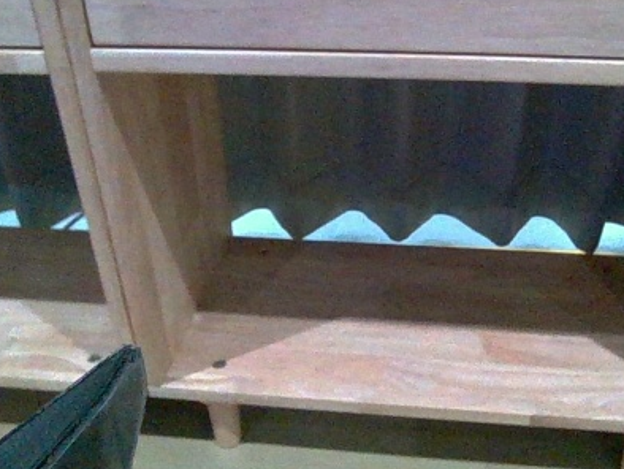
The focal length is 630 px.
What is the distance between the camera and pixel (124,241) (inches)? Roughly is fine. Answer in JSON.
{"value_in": 21}
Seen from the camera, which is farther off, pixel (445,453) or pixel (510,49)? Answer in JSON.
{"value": "pixel (445,453)"}
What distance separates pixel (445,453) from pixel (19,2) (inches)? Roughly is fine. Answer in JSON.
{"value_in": 25}
